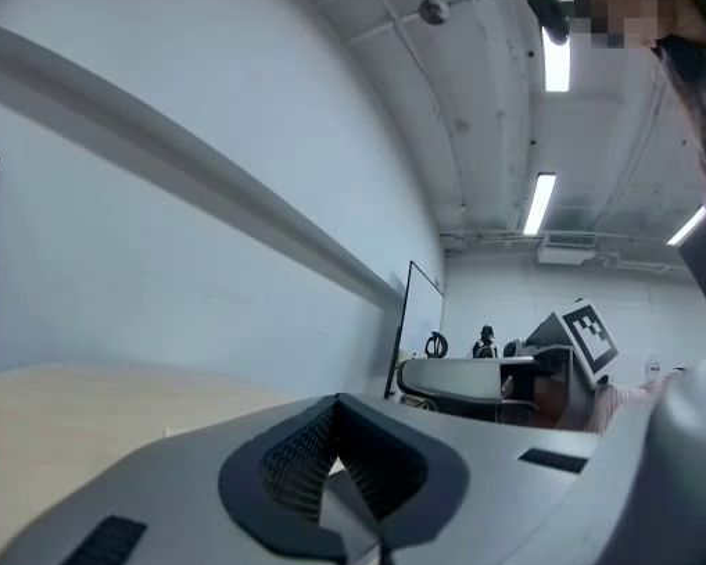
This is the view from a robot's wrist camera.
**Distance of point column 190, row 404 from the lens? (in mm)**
about 395 mm

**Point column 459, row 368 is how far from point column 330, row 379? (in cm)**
about 136.3 cm

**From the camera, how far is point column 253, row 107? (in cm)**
about 61.6 cm

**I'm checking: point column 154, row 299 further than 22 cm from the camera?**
yes

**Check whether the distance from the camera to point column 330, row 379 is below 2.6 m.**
yes

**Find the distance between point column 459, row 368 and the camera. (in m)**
about 0.135 m

